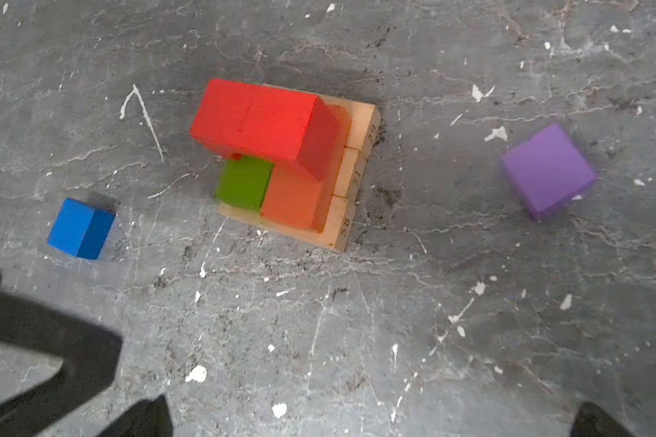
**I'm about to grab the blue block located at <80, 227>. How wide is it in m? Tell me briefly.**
The blue block located at <80, 227>: about 0.033 meters.

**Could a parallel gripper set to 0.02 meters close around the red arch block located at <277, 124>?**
No

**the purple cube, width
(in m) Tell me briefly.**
Roughly 0.031 meters.

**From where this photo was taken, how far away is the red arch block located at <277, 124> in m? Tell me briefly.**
The camera is 0.185 meters from the red arch block located at <277, 124>.

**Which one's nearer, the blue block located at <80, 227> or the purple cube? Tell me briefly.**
Should be the purple cube.

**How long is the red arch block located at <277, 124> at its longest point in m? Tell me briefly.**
I'd put the red arch block located at <277, 124> at 0.065 meters.

